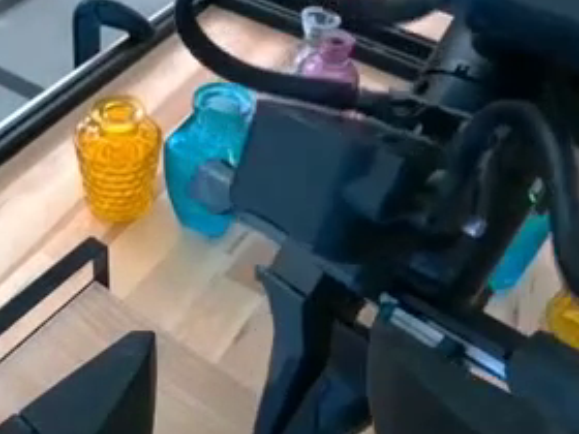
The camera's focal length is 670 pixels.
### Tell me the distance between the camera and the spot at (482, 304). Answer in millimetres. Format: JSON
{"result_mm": 245}

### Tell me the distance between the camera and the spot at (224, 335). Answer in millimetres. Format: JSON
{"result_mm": 514}

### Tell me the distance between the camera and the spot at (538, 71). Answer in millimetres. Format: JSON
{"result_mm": 212}

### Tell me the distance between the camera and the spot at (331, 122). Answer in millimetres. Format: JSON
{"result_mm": 182}

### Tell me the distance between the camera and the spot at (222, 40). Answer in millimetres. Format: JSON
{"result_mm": 806}

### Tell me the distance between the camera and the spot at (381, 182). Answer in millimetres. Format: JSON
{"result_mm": 170}

